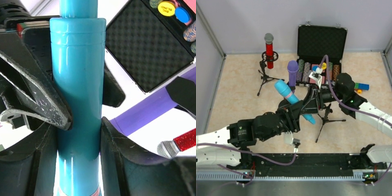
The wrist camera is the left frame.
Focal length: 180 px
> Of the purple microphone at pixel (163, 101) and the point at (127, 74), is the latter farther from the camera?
Yes
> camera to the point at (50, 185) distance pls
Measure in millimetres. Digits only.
100
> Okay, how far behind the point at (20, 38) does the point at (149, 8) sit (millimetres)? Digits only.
490
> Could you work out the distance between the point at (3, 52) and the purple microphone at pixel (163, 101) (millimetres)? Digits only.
218
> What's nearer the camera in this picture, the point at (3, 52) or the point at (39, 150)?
point at (39, 150)
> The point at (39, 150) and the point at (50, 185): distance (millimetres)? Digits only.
37
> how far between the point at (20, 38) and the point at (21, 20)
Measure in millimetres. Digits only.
32
